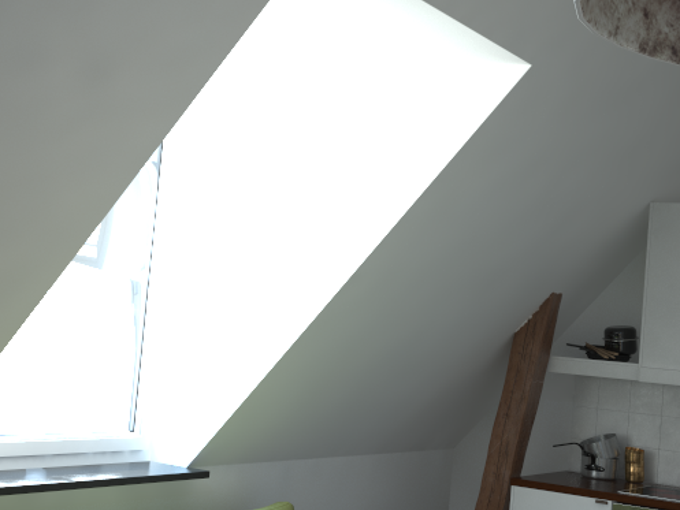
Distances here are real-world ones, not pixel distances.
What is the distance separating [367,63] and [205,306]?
4.08ft

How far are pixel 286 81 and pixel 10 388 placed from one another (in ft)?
70.6

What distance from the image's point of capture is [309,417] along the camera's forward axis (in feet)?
17.9

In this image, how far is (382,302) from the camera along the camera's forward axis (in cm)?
505

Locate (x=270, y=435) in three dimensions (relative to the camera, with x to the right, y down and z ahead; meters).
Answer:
(-0.31, 0.79, 5.32)

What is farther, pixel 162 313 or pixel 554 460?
pixel 554 460

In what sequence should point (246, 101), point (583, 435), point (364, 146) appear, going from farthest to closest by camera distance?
1. point (583, 435)
2. point (246, 101)
3. point (364, 146)

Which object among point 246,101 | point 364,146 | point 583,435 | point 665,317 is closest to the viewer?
point 364,146

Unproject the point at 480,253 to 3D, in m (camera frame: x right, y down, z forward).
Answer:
(0.62, -0.01, 5.32)

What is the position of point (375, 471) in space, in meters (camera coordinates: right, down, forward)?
(0.19, 1.13, 6.35)

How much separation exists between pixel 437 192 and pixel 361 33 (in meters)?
0.78

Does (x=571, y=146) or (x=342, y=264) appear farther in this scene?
(x=571, y=146)

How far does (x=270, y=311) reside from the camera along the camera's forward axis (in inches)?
192

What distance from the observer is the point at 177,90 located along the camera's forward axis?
3.27m

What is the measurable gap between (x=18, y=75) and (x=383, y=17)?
141cm

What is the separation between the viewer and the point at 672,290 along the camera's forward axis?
6060 mm

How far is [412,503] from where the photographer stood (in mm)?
6712

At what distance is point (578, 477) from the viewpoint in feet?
21.0

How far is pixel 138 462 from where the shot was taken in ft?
16.5

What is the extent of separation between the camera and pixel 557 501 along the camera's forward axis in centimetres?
597

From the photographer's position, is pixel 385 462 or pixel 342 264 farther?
pixel 385 462

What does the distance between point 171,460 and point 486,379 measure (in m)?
2.13

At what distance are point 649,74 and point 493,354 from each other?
1.89 m
